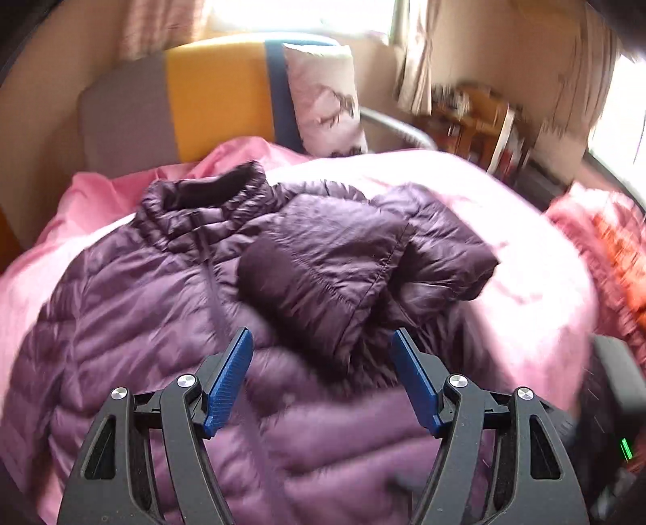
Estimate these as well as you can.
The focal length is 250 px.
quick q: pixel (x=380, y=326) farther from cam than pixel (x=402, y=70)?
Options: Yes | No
No
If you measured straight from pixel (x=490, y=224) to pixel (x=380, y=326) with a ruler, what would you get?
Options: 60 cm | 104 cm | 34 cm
34 cm
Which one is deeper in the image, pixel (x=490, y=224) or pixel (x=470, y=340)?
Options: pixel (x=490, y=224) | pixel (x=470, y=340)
pixel (x=490, y=224)
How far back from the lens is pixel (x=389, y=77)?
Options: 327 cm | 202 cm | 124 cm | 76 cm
124 cm
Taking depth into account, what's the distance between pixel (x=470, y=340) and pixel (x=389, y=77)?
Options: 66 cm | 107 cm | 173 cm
173 cm
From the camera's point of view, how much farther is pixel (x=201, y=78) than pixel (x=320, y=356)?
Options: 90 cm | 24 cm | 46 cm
46 cm
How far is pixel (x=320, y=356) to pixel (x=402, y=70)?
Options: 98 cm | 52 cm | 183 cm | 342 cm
183 cm
